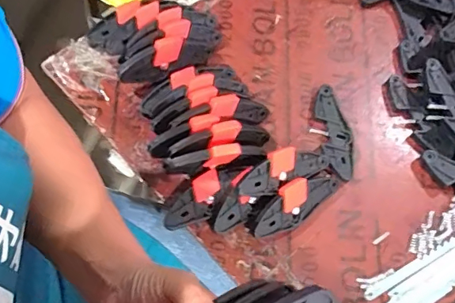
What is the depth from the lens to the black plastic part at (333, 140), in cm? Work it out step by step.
Opposite edges: (322, 85), (345, 181)
True size across the line of sight ≈ 12.9 cm
Apparent size = √((345 − 322)² + (181 − 85)²) = 99 px
Focal length ≈ 470 px
Distance = focal length × true size ÷ apparent size = 470 × 12.9 ÷ 99 = 61.2 cm
